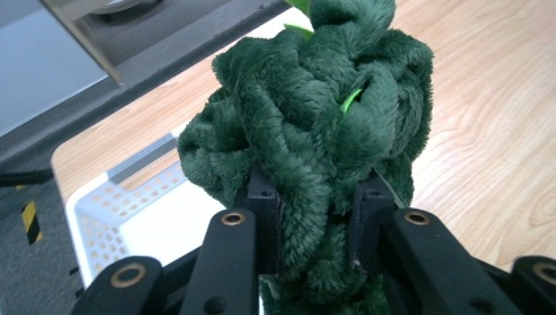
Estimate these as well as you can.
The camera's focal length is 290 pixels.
the basket at 112,210 range from camera - 0.320 m
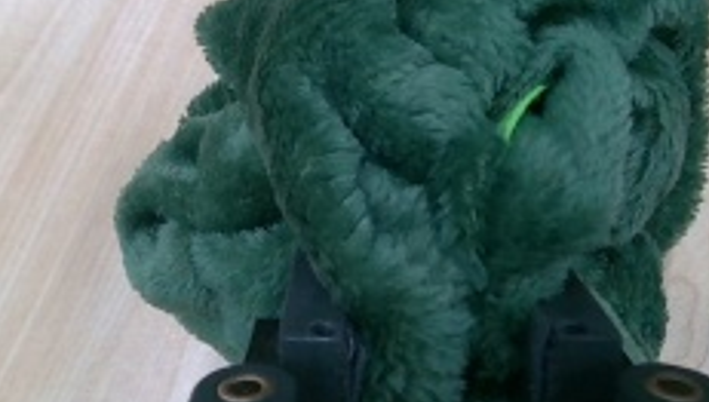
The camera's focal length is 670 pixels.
the surface at 670,145 range from camera - 0.099 m
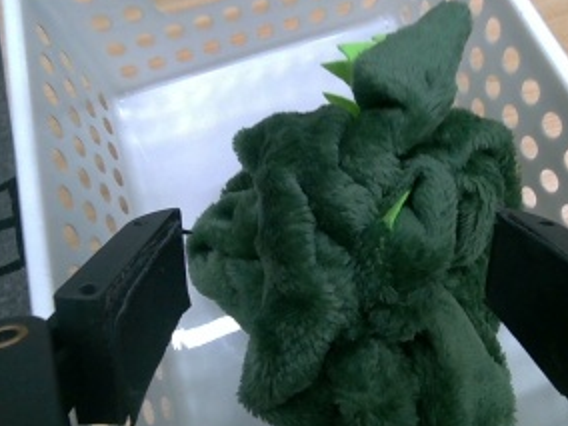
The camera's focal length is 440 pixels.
the surface at 199,259 range from camera - 0.162 m
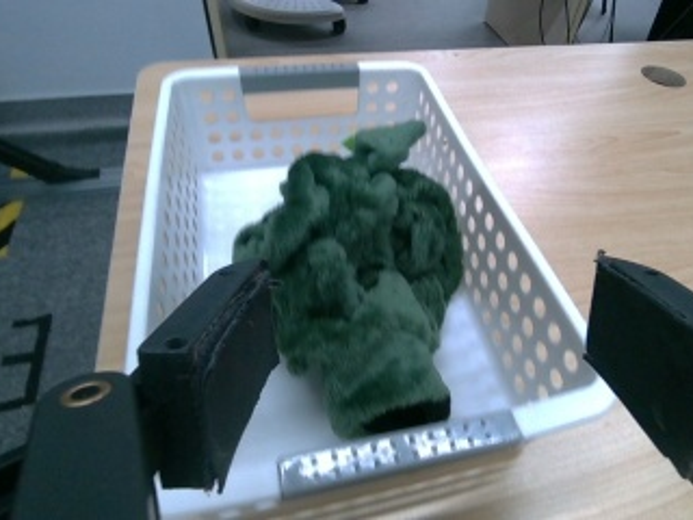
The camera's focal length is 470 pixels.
the white basket at 531,315 range from camera - 0.212 m
